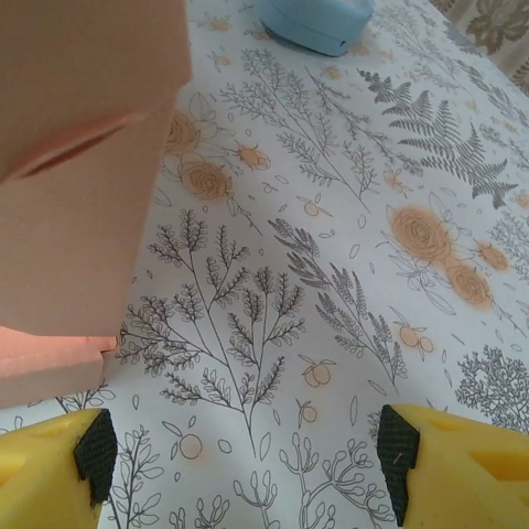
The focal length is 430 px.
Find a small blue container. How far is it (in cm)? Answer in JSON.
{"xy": [324, 27], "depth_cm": 32.2}
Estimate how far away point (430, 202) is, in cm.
29.5
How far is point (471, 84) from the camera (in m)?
0.408
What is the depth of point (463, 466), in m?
0.064
